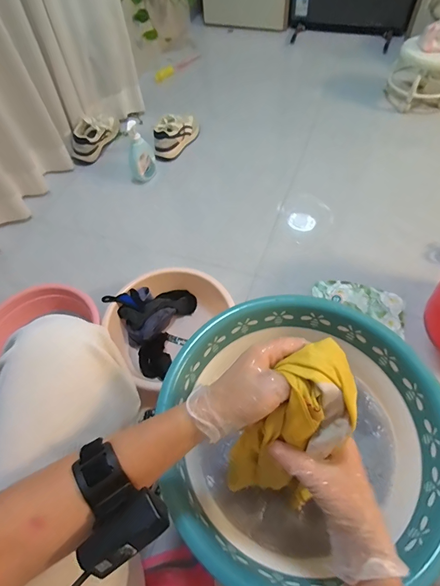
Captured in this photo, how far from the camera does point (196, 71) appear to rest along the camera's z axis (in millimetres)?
1765

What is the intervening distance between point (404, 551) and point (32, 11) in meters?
1.661

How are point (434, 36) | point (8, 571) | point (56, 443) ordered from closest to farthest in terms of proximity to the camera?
point (8, 571) < point (56, 443) < point (434, 36)

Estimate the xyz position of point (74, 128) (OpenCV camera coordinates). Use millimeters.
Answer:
(-551, -623, 1308)

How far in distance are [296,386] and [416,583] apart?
0.853 feet

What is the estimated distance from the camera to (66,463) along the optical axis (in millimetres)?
304

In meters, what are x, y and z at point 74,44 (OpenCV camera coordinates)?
(-0.538, -0.923, 1.283)

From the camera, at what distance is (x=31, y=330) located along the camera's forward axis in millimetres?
392

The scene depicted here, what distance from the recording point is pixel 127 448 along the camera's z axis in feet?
1.009

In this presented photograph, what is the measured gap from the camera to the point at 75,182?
127.4 centimetres

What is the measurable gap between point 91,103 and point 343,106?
1.185 m

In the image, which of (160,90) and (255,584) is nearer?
(255,584)

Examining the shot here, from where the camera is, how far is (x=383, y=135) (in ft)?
5.627

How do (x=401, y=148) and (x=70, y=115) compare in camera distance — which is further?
(x=401, y=148)

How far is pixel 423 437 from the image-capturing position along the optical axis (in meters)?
0.452

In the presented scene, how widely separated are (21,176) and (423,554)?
4.531 feet

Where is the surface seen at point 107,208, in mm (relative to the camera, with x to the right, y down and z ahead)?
(-400, -301, 1233)

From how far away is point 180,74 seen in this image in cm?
176.0

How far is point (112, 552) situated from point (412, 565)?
315mm

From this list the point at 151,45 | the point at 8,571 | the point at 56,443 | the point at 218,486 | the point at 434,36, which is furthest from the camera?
the point at 151,45

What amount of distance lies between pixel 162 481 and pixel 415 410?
34.6cm

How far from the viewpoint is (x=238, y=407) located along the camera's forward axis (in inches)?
11.90

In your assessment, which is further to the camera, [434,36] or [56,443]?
[434,36]
